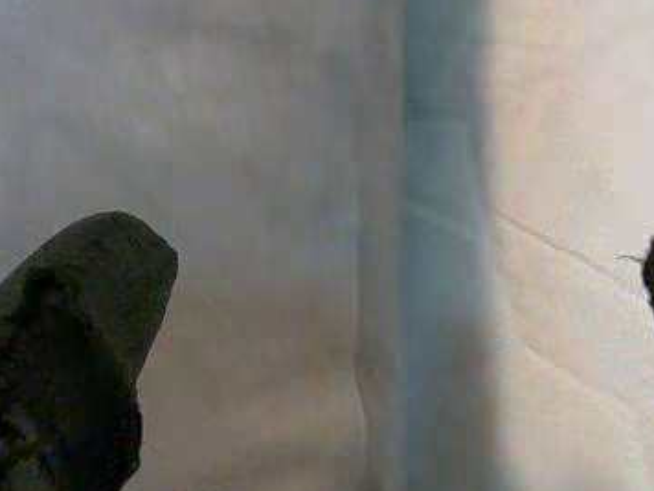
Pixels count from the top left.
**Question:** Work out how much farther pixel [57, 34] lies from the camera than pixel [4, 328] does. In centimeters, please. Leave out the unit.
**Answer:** 10.3

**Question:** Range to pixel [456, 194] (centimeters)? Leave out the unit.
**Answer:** 26.7

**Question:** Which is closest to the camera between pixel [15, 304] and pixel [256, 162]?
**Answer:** pixel [15, 304]

